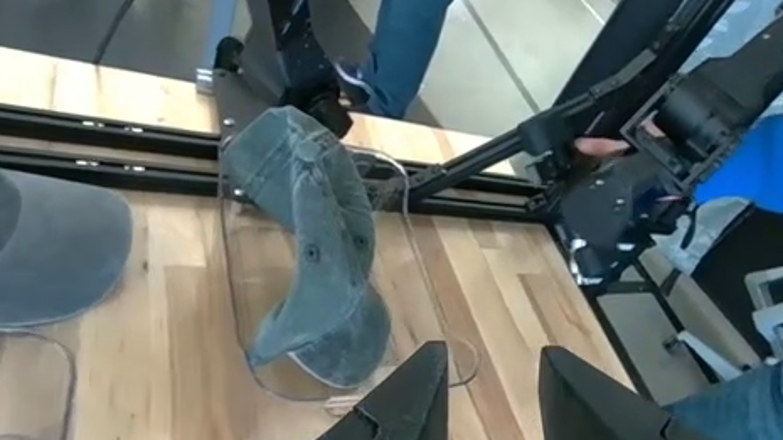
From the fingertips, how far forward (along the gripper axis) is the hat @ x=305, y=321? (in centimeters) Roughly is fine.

about 21 centimeters

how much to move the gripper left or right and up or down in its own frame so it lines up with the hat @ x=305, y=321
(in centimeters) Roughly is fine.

11 centimeters to the left / 9 centimeters down

